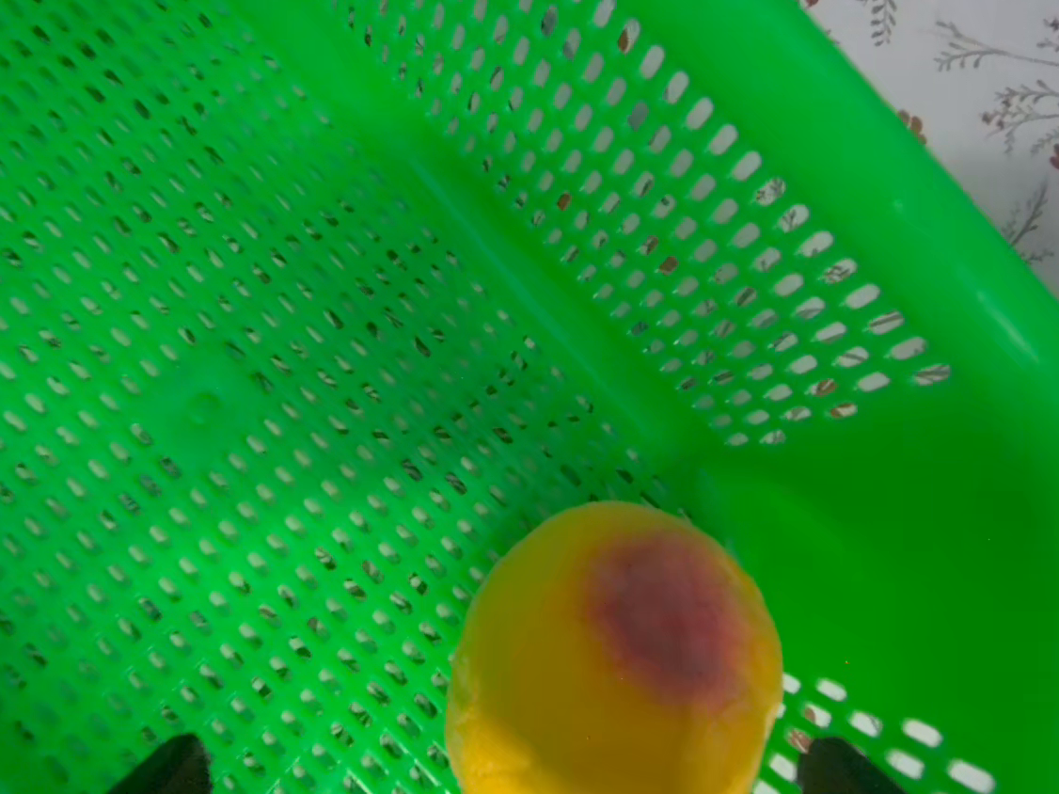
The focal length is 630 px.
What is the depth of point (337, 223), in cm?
19.2
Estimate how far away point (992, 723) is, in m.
0.13
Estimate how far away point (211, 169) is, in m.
0.19
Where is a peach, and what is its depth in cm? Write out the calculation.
Pixel: (617, 699)
Opposite edges: (458, 645), (765, 746)
Apparent size = √((765 - 458)² + (746 - 645)²) = 323 px
Real size ≈ 6.2 cm
Distance from the camera = focal length · real size / apparent size = 630 · 6.2 / 323 = 12.1 cm
